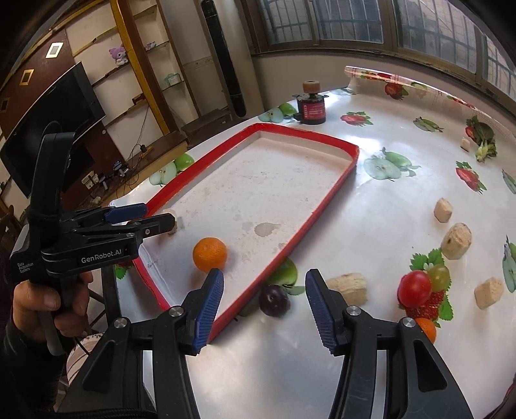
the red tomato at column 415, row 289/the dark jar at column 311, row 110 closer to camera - the red tomato
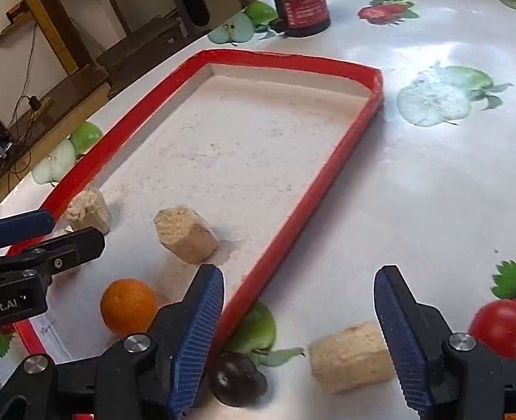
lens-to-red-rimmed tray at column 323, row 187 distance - 21 cm
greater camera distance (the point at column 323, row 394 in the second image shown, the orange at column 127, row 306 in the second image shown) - the orange at column 127, row 306 in the second image shown
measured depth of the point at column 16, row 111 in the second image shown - 171 cm
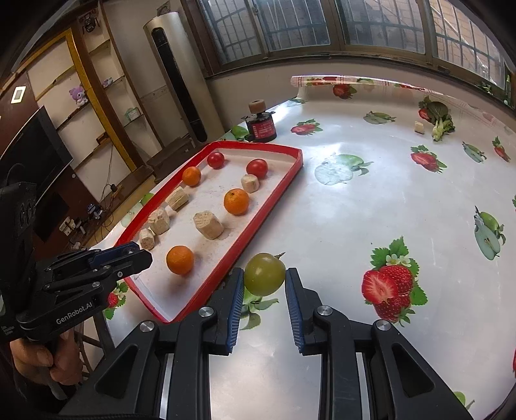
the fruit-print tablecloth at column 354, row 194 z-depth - 25 cm
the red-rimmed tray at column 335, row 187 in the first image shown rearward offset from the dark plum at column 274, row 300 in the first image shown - 6 cm
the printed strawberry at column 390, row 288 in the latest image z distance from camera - 16 cm
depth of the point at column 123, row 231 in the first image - 13 cm
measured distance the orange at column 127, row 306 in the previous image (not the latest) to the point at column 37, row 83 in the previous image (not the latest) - 210 cm
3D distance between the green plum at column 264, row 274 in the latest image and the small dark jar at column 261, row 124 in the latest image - 34 cm
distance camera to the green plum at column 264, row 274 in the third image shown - 11 cm
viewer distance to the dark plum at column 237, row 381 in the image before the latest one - 15 cm
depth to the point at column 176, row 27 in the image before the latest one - 143 cm
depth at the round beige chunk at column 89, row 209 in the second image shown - 25 cm
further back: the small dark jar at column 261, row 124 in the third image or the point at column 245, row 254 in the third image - the small dark jar at column 261, row 124 in the third image
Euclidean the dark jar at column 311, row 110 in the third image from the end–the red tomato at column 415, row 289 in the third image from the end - 35 cm
